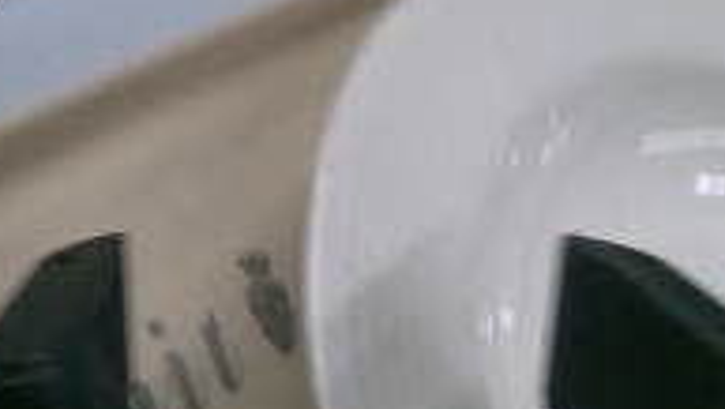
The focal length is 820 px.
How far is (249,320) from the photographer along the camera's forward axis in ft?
0.46

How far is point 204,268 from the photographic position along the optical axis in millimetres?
143

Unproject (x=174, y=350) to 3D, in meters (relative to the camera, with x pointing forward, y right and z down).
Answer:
(0.132, -0.031, 0.024)

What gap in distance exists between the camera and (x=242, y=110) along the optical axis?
0.17 metres

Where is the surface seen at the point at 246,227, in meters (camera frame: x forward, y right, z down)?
(0.151, -0.022, 0.004)

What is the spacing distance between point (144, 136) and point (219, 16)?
0.04 meters

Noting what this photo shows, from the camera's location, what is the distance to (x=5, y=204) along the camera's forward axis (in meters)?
0.13

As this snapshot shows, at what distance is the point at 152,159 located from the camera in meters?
0.15

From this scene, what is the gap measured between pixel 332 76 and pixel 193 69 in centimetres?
3.4

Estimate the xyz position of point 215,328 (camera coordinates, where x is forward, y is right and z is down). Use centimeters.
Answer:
(13.7, -2.5, 2.1)

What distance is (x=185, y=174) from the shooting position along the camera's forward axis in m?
0.15

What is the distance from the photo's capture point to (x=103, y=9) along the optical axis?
0.562 ft

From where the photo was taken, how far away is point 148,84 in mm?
152

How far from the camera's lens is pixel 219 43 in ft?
0.53
